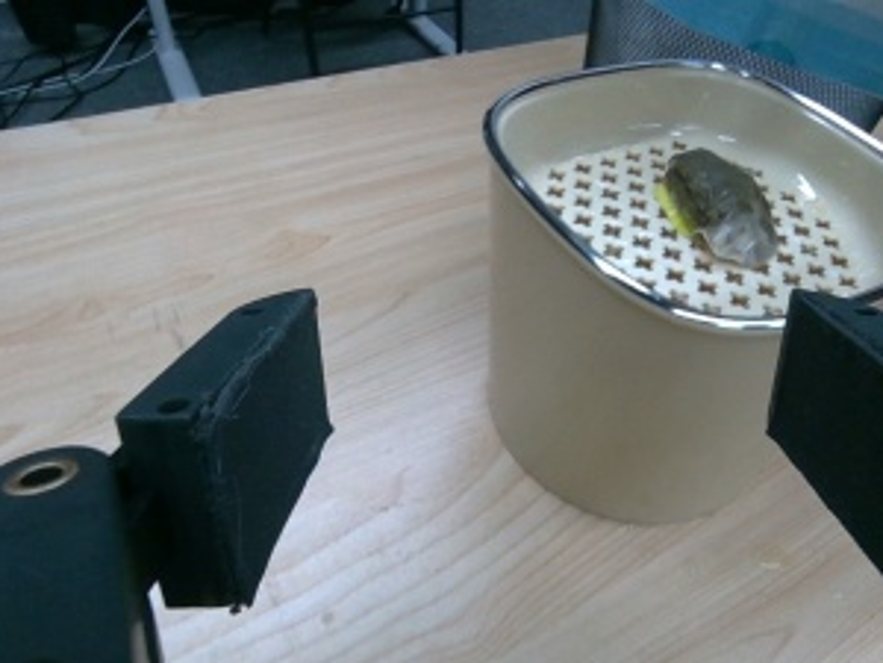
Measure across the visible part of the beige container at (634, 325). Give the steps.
Real size ≈ 18.5 cm
Opposite edges: (499, 430), (800, 99)
Size in the image = √((800 − 499)² + (430 − 99)²) = 447 px
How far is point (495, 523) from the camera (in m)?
0.260
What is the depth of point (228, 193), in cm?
38.4
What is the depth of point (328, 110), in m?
0.460
